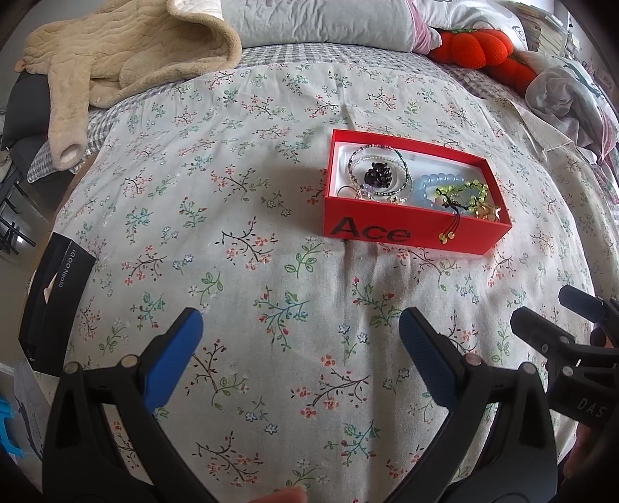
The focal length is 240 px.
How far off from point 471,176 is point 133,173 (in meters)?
0.45

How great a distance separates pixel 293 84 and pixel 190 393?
1.505 ft

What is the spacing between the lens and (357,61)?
1.261ft

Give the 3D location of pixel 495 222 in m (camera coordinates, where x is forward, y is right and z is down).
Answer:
(0.152, 0.168, -0.018)

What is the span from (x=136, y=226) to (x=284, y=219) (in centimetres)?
18.2

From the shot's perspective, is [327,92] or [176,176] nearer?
[176,176]

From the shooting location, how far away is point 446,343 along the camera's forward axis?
74 mm

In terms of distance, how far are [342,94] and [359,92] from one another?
0.03 meters

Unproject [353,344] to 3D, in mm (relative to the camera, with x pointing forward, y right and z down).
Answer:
(175, 43, 80)

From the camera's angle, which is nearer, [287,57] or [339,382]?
[339,382]

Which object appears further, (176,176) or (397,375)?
(176,176)

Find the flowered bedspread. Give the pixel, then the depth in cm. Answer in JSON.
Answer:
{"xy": [271, 240], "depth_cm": 22.4}

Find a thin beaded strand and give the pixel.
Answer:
(381, 170)

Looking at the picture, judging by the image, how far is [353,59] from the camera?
0.39 m

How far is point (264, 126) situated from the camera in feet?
1.11

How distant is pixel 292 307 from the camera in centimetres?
19.1

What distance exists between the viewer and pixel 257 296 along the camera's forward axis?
19.8 centimetres

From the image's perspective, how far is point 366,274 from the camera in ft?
0.66

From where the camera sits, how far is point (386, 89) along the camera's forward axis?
1.136 feet
